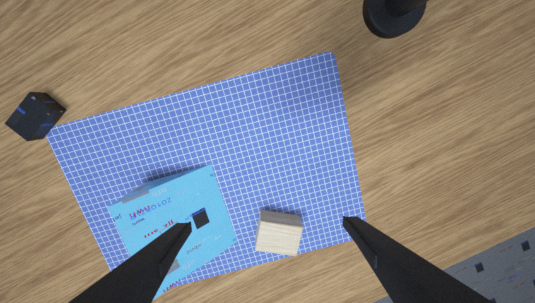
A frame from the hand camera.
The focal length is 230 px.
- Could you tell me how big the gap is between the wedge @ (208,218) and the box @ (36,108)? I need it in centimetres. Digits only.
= 16.4
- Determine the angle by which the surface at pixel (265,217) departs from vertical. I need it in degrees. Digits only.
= 0
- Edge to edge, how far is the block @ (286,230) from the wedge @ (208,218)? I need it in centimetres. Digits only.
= 3.5
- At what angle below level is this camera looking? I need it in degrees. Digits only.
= 78
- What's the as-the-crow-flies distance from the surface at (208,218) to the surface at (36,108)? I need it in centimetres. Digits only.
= 30.6
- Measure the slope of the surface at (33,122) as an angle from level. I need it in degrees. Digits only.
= 0
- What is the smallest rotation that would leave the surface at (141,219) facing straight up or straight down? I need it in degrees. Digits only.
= 37
